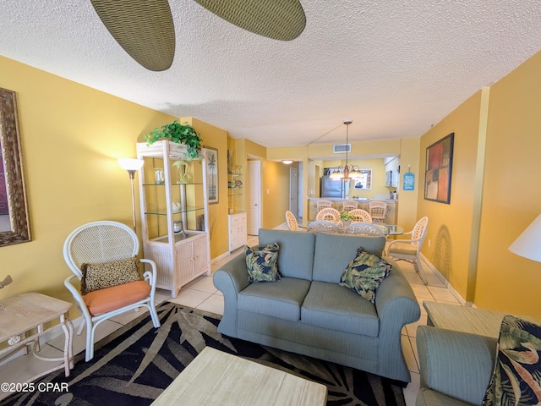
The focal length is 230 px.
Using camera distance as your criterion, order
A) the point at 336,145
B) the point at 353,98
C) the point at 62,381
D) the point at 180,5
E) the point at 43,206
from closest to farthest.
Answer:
1. the point at 180,5
2. the point at 62,381
3. the point at 43,206
4. the point at 353,98
5. the point at 336,145

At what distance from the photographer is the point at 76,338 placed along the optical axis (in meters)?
2.07

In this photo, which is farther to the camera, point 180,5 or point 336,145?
point 336,145

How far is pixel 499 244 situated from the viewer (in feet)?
6.84

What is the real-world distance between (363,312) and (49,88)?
10.6ft

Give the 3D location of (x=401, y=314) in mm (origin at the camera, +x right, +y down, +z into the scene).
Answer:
(883, 752, 1531)

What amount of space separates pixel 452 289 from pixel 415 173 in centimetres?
257

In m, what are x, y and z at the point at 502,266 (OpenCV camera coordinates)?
(2.08, 0.57, 2.03)

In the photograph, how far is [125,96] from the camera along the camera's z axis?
2.58 meters

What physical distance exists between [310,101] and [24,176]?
283 centimetres

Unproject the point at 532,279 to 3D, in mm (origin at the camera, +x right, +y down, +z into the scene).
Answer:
(1965, 575, 1701)

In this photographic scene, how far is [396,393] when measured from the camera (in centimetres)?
152

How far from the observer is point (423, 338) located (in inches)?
42.4

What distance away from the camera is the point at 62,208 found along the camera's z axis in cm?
213

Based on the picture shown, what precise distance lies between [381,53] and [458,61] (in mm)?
676

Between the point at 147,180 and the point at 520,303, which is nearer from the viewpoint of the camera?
the point at 520,303

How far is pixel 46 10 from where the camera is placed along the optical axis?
1.29 metres

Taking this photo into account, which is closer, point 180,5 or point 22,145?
point 180,5

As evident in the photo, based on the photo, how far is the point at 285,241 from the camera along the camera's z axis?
2.40m

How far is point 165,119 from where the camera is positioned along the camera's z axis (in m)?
3.20

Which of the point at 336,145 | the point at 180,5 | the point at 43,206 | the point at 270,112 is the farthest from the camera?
the point at 336,145

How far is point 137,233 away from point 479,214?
3.93 m

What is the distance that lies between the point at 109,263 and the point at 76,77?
177 centimetres
